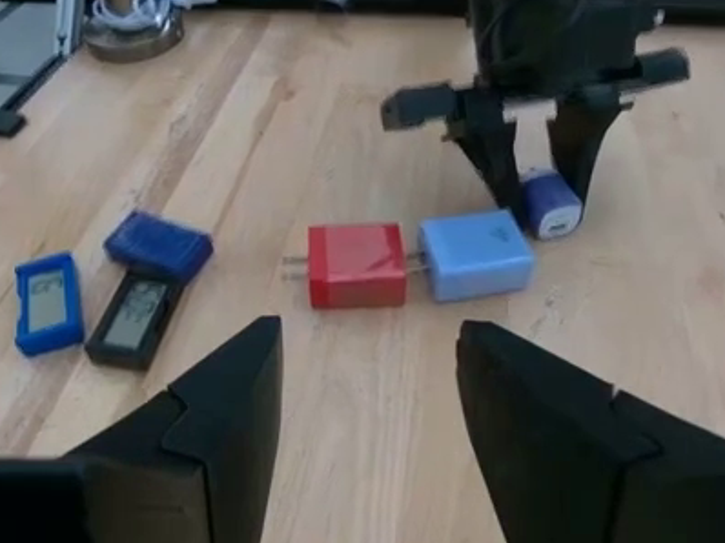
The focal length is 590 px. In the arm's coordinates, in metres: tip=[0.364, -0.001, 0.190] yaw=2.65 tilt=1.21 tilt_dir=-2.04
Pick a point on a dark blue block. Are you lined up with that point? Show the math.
Dark blue block: at (159, 245)
Going straight down, the gripper lands: below the image
Gap right in the image ≈ -0.116 m
Gap up in the image ≈ 0.204 m
Image right, in the arm's axes = (cos(yaw), sin(yaw)) = (cos(2.65), sin(2.65)) = (-0.882, 0.472)
Image up, in the arm's axes = (-sin(yaw), cos(yaw)) = (-0.472, -0.882)
Move = gap right × image right + gap up × image up = -0.116 × (-0.882, 0.472) + 0.204 × (-0.472, -0.882) = (0.006, -0.235) m
Target = tip + move = (0.364, -0.001) + (0.006, -0.235) = (0.370, -0.236) m
Length of the move = √(0.006² + (-0.235)²) = 0.235 m
Lined up (within 0.02 m)? 0.235 ≥ 0.02, so no
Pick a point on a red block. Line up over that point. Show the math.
Red block: at (357, 265)
Going straight down, the gripper lands: below the image
Gap right in the image ≈ 0.006 m
Gap up in the image ≈ 0.171 m
Image right, in the arm's axes = (cos(yaw), sin(yaw)) = (cos(2.65), sin(2.65)) = (-0.882, 0.472)
Image up, in the arm's axes = (-sin(yaw), cos(yaw)) = (-0.472, -0.882)
Move = gap right × image right + gap up × image up = 0.006 × (-0.882, 0.472) + 0.171 × (-0.472, -0.882) = (-0.086, -0.148) m
Target = tip + move = (0.364, -0.001) + (-0.086, -0.148) = (0.278, -0.149) m
Length of the move = √((-0.086)² + (-0.148)²) = 0.171 m
Already lined up (within 0.02 m)? 0.171 ≥ 0.02, so no
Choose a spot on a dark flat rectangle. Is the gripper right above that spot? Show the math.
Dark flat rectangle: at (135, 317)
Going straight down, the gripper lands: below the image
Gap right in the image ≈ -0.121 m
Gap up in the image ≈ 0.152 m
Image right, in the arm's axes = (cos(yaw), sin(yaw)) = (cos(2.65), sin(2.65)) = (-0.882, 0.472)
Image up, in the arm's axes = (-sin(yaw), cos(yaw)) = (-0.472, -0.882)
Move = gap right × image right + gap up × image up = -0.121 × (-0.882, 0.472) + 0.152 × (-0.472, -0.882) = (0.035, -0.191) m
Target = tip + move = (0.364, -0.001) + (0.035, -0.191) = (0.399, -0.192) m
Length of the move = √(0.035² + (-0.191)²) = 0.194 m
Lined up (within 0.02 m)? 0.194 ≥ 0.02, so no
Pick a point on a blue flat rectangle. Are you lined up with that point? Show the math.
Blue flat rectangle: at (48, 303)
Going straight down, the gripper lands: below the image
Gap right in the image ≈ -0.177 m
Gap up in the image ≈ 0.165 m
Image right, in the arm's axes = (cos(yaw), sin(yaw)) = (cos(2.65), sin(2.65)) = (-0.882, 0.472)
Image up, in the arm's axes = (-sin(yaw), cos(yaw)) = (-0.472, -0.882)
Move = gap right × image right + gap up × image up = -0.177 × (-0.882, 0.472) + 0.165 × (-0.472, -0.882) = (0.078, -0.229) m
Target = tip + move = (0.364, -0.001) + (0.078, -0.229) = (0.442, -0.230) m
Length of the move = √(0.078² + (-0.229)²) = 0.242 m
Lined up (within 0.02 m)? 0.242 ≥ 0.02, so no
